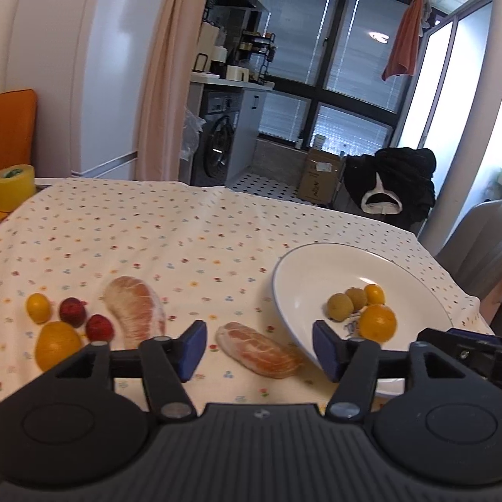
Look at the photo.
What distance separates the peeled segment from the camera? Answer: Relative to the camera, the peeled segment sits at a depth of 8.3 inches.
What size is the peeled segment along its longest edge? Answer: In the real world, the longest dimension of the peeled segment is about 2.8 inches.
